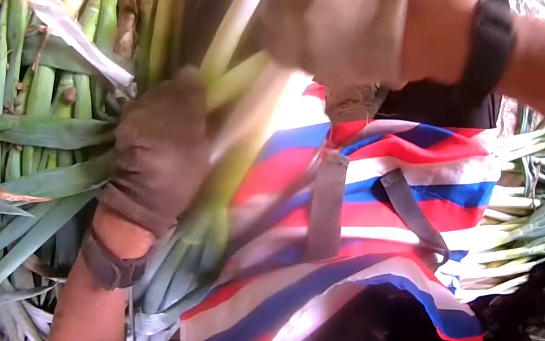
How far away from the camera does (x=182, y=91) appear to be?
0.289 m

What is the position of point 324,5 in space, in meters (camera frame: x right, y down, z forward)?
(0.032, -0.098, 0.191)

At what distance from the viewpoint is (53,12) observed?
25.6 cm

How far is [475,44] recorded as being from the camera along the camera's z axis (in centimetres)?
17.2

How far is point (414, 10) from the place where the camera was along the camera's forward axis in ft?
0.592

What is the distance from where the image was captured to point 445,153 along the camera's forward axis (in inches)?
13.89

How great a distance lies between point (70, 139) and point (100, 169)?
4.8cm

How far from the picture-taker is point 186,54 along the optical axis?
15.53 inches

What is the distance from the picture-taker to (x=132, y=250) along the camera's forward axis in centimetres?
25.3

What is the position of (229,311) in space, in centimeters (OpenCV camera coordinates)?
(-3.3, 11.1, 25.6)

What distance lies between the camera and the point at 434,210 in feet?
1.169

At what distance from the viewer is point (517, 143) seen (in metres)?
0.837

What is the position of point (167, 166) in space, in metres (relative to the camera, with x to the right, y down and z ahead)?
(-0.080, -0.002, 0.260)

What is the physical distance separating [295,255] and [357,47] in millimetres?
200
